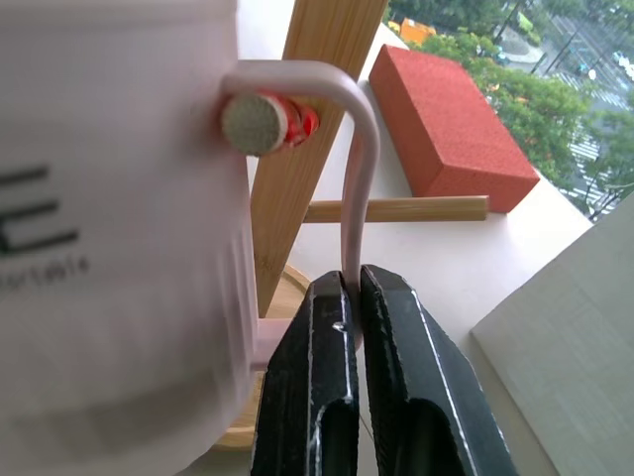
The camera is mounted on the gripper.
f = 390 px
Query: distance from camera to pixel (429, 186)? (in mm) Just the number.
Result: 337
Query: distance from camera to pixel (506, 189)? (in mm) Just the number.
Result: 353
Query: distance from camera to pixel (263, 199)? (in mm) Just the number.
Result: 131
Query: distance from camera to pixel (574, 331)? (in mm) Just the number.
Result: 204
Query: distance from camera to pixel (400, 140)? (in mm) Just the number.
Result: 395
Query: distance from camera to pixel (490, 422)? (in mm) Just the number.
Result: 57
